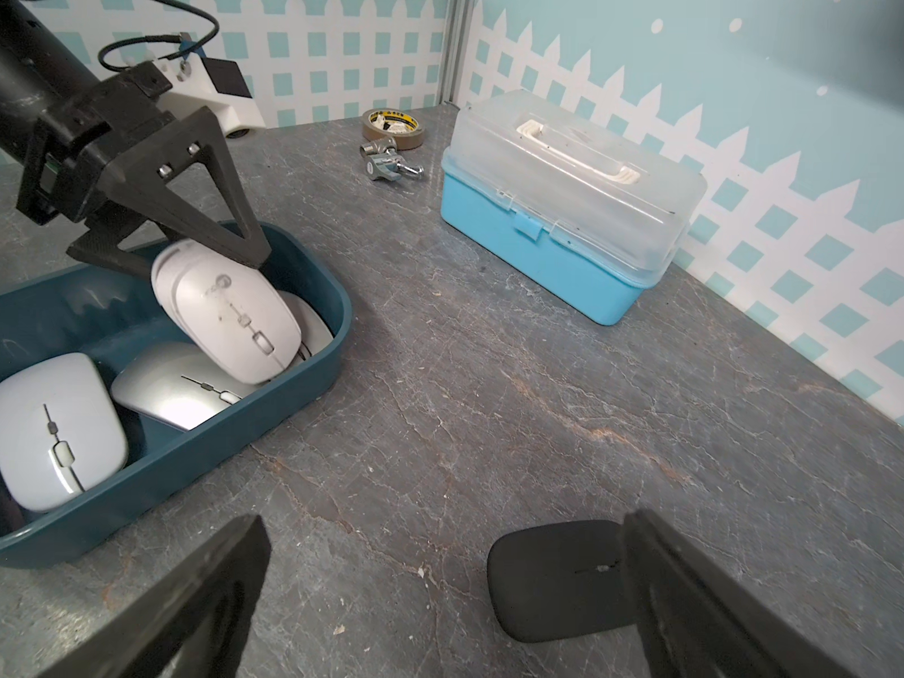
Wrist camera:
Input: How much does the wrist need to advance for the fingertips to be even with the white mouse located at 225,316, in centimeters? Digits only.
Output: 15.6
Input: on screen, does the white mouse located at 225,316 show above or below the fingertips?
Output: above
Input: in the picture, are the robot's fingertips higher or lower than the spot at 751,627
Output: higher
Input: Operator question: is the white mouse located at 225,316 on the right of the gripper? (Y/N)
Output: N
